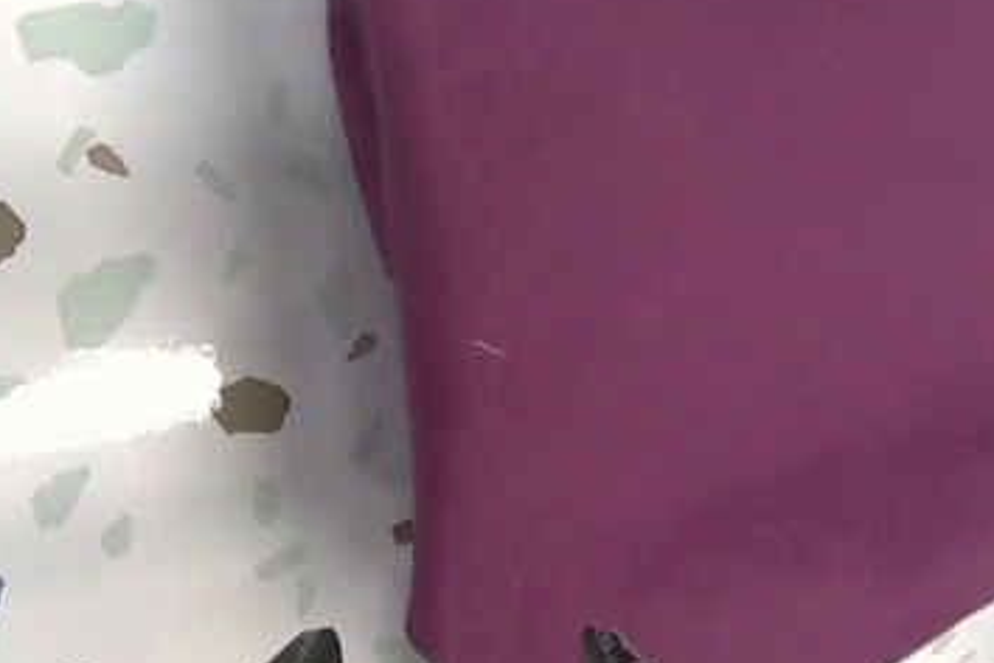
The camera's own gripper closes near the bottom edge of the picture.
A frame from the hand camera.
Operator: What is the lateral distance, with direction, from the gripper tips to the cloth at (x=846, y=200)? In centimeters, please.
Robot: Approximately 8.2 centimeters right.
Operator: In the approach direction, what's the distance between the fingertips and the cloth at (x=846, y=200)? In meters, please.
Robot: Roughly 0.127 meters ahead of the tips.
